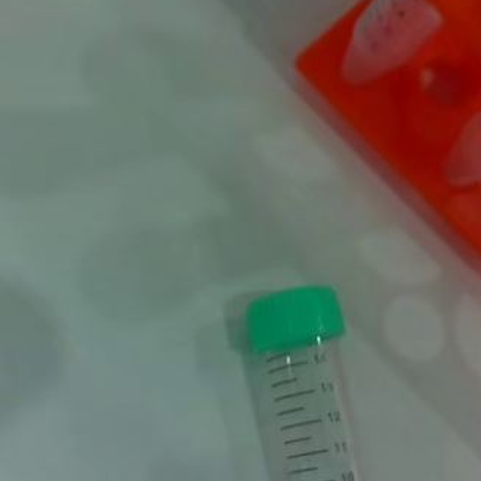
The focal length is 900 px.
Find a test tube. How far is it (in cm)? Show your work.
Location: (295, 326)
Edges: (267, 454), (352, 442)
Size in pixels = √((352 − 267)² + (454 − 442)²) = 86 px
True size ≈ 1.7 cm
Depth = focal length × true size ÷ size in pixels = 900 × 1.7 ÷ 86 = 17.8 cm
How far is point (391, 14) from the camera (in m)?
0.183
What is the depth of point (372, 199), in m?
0.205
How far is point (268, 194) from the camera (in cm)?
19.8
